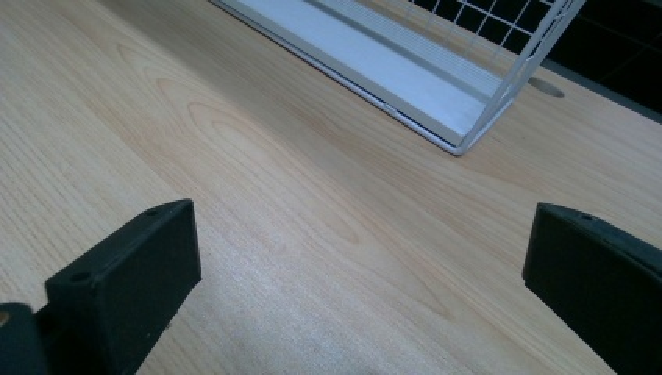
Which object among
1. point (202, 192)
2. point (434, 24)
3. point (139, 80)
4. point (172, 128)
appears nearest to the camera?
point (202, 192)

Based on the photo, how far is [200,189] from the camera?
0.15m

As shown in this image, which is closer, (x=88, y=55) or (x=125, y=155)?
(x=125, y=155)

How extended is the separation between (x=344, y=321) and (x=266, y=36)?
252 millimetres

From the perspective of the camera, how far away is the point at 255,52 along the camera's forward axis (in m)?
0.27

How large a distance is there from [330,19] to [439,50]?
113mm

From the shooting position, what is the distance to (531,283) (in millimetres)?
90

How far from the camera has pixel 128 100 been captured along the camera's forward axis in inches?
7.32

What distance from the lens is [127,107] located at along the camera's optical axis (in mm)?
181

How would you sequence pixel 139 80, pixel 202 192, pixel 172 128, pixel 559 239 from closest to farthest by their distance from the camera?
pixel 559 239 < pixel 202 192 < pixel 172 128 < pixel 139 80

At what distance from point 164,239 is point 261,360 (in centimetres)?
6.1

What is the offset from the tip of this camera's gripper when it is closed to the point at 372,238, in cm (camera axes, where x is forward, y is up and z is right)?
(5.0, -1.8, 1.1)

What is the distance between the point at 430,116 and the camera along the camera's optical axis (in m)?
0.23

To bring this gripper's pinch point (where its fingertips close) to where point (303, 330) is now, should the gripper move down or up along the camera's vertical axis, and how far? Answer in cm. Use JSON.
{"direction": "down", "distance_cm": 4.5}

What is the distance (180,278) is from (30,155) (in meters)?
0.12

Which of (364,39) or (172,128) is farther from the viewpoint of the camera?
(364,39)

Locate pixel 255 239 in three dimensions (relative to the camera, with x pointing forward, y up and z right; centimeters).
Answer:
(14.4, -2.2, -3.2)

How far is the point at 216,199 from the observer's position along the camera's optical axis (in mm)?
154

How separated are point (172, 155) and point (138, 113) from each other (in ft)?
0.13

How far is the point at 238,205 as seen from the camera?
6.09 inches

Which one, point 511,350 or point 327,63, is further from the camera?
point 327,63

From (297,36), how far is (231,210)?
17.7 centimetres

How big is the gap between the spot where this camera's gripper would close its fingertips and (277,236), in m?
0.05

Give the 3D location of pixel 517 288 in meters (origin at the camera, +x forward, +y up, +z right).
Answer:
(0.164, -0.049, 0.091)

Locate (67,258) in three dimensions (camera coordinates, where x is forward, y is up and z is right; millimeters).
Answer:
(117, -25, -91)

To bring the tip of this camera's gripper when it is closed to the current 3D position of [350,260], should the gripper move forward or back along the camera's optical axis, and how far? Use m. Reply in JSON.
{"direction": "forward", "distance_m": 0.037}

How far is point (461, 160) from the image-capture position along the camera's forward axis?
234 millimetres
